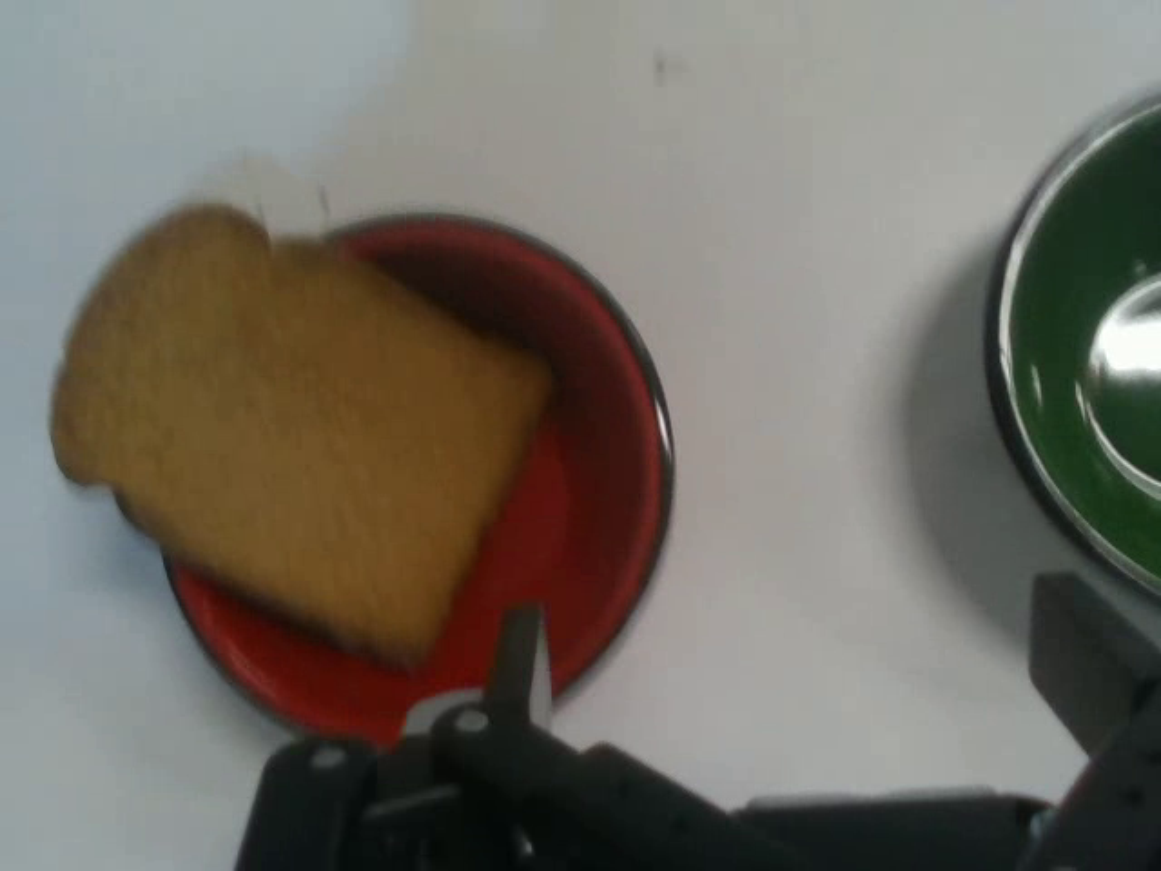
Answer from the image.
Prompt: how far between the red bowl at (x=574, y=539) and the bread at (x=303, y=427)
Options: 4 in | 1 in | 2 in
Response: 4 in

Prompt: Planning a pinch grasp: is the bread narrower than the 7.5 in finger gap?
Options: Yes | No
Response: Yes

